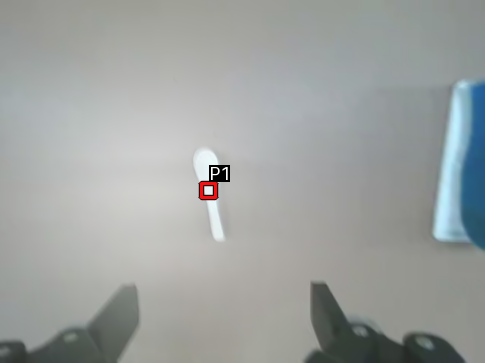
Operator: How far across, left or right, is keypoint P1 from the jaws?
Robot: Probably 0.045 m to the left.
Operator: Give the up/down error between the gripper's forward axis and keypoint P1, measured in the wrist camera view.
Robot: Keypoint P1 is 0.010 m up.
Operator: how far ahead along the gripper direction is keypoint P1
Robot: 0.292 m forward.
